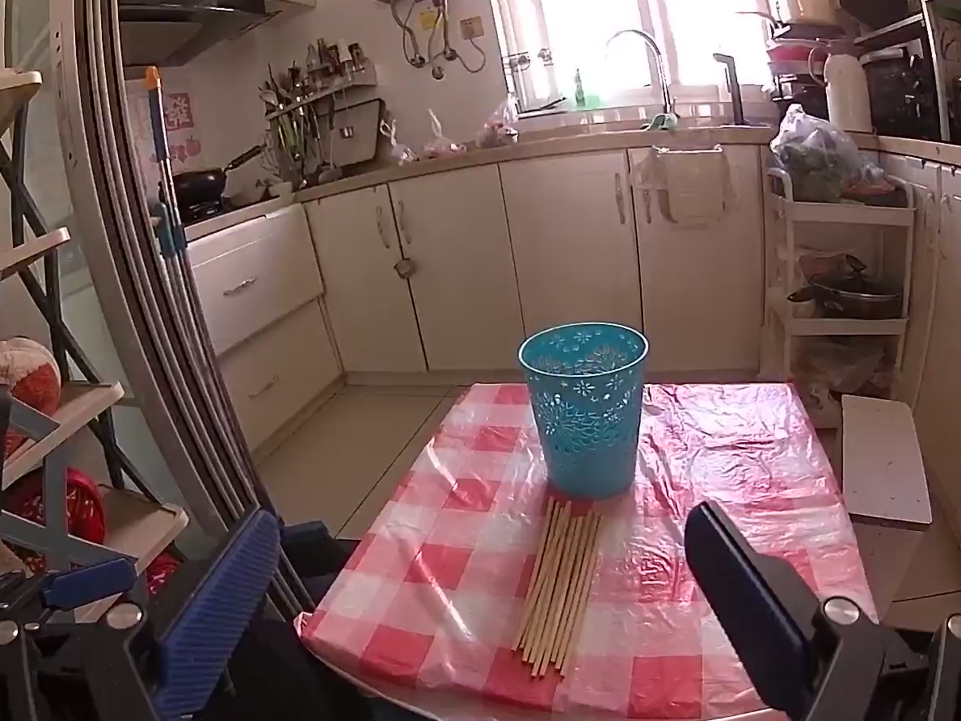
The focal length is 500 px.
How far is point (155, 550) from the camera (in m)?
0.421
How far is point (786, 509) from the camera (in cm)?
42.9
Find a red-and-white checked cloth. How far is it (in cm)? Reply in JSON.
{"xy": [421, 616], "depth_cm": 40.6}
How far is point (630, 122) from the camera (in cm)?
165.0
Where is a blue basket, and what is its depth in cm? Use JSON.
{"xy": [587, 459], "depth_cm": 49.4}
